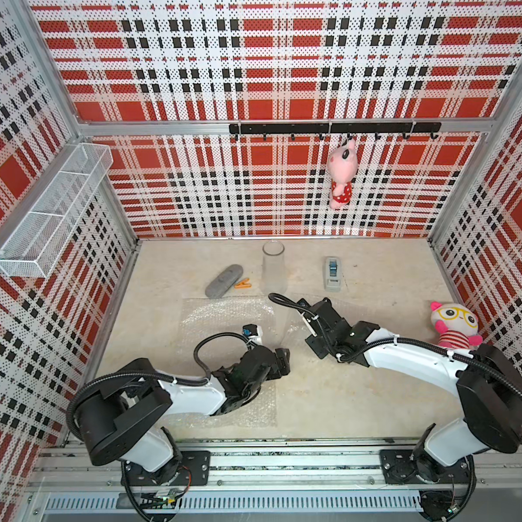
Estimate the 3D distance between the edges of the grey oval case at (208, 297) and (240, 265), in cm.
16.3
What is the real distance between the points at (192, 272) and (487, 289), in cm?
96.0
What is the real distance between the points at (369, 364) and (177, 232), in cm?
92.3
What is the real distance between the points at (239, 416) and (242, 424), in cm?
2.1
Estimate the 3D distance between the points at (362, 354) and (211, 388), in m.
0.293
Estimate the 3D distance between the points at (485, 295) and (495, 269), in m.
0.093
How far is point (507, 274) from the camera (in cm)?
89.8
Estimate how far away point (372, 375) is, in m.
0.895
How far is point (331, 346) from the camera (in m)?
0.656
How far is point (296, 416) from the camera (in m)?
0.829
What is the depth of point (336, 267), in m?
1.080
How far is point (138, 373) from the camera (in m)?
0.482
